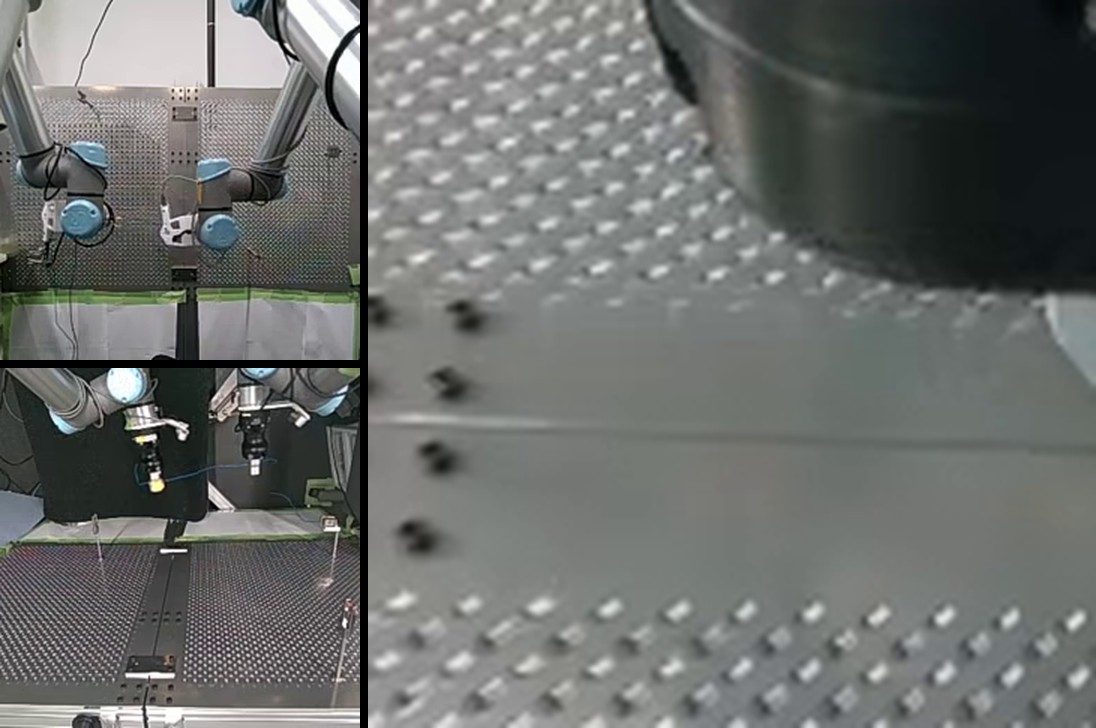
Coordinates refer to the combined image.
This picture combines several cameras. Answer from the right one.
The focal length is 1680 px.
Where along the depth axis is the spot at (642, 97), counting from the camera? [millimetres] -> approx. 665 millimetres
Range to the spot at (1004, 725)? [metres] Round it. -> approx. 0.48 metres
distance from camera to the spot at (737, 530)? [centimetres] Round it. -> approx. 53 centimetres
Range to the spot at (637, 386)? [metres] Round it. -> approx. 0.57 metres
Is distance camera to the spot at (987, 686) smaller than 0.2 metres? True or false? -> false
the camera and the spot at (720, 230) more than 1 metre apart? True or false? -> false
